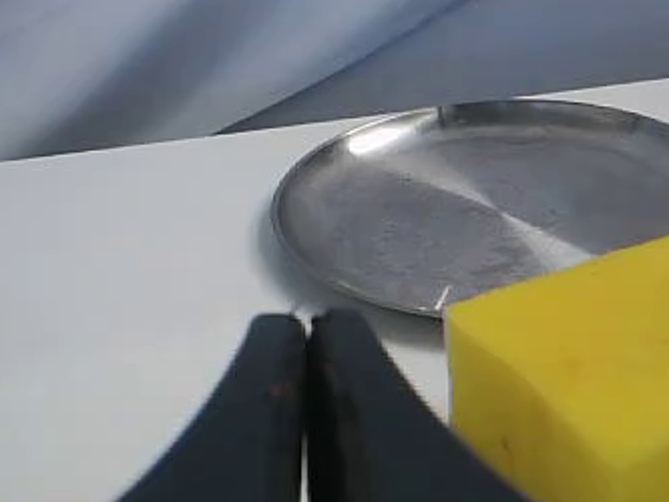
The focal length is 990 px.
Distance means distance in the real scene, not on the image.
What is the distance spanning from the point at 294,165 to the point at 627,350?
0.823 ft

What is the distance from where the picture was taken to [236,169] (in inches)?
20.00

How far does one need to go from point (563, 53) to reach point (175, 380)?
49.3cm

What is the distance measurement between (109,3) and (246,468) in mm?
644

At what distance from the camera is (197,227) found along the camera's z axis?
0.459m

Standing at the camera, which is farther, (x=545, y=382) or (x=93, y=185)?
(x=93, y=185)

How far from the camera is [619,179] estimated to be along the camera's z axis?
0.451 m

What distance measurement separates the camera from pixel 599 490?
23.0 centimetres

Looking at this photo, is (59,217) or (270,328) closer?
(270,328)

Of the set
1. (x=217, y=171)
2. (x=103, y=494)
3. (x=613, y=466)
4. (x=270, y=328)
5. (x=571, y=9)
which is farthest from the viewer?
(x=571, y=9)

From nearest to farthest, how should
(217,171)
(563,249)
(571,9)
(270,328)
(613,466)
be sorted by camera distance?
(270,328)
(613,466)
(563,249)
(217,171)
(571,9)

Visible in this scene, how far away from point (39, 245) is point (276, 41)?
0.312 metres

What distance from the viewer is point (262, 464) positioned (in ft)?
0.271

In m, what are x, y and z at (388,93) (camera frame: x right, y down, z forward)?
(0.042, -0.122, 0.758)

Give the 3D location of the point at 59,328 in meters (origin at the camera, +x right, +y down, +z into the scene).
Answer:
(-0.110, 0.031, 0.396)

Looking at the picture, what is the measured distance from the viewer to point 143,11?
2.244 ft

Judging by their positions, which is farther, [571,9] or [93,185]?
[571,9]

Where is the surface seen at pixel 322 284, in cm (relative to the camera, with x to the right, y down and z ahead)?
(-0.5, 1.3, 39.9)

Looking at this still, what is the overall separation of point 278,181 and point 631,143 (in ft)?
0.557

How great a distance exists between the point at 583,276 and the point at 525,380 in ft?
0.174

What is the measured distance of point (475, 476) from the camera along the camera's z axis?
0.082m

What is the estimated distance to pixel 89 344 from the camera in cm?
38.3

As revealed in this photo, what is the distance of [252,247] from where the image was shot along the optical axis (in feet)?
1.436
